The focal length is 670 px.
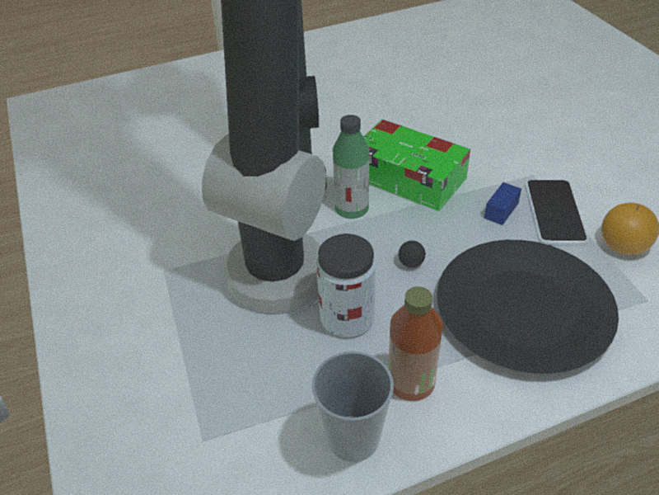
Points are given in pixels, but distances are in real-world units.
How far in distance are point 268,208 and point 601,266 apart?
19.71 inches

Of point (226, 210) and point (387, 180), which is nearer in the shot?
point (226, 210)

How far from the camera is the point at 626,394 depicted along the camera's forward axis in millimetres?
821

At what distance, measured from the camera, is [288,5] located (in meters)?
0.699

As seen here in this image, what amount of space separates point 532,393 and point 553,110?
2.097ft

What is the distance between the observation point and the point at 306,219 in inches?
33.88

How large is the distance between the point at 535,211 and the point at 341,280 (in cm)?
39.5

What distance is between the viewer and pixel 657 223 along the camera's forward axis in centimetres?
95.1

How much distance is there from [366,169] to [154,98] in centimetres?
55.3

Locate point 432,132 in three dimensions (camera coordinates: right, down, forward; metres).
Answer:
(0.187, -0.209, 1.227)

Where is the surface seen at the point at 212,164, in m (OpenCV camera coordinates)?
(-0.143, -0.102, 0.827)

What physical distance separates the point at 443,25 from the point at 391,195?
610 millimetres

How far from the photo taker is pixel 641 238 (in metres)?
0.941

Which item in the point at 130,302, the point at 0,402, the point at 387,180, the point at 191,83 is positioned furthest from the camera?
the point at 191,83

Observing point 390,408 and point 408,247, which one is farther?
point 408,247

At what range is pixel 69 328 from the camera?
92.5 centimetres

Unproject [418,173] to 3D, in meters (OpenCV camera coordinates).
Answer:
(0.137, -0.114, 1.045)

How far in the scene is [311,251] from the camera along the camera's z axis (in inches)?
38.00

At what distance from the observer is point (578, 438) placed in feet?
5.176

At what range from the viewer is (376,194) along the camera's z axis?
1107 mm

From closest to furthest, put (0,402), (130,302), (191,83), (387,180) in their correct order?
(0,402)
(130,302)
(387,180)
(191,83)

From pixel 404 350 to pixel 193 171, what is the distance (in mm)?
578

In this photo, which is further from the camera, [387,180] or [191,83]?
[191,83]
